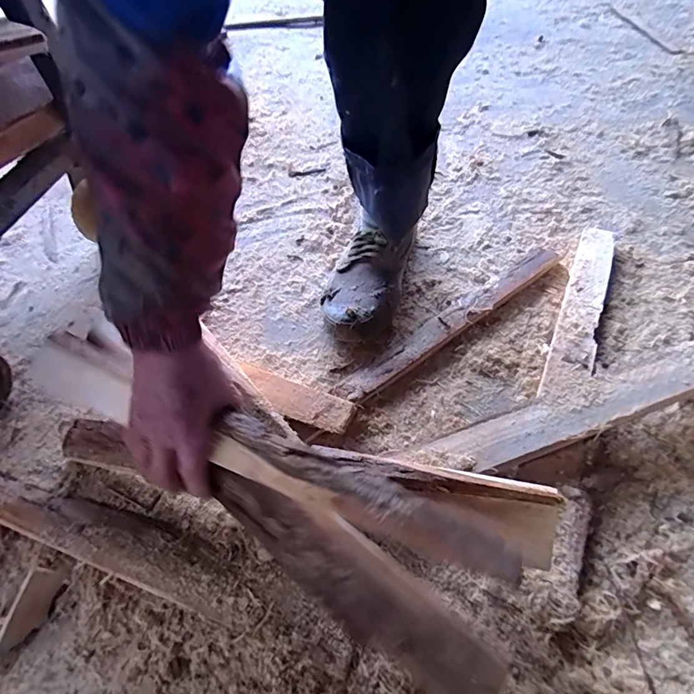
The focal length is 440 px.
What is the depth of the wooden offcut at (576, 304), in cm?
55.7
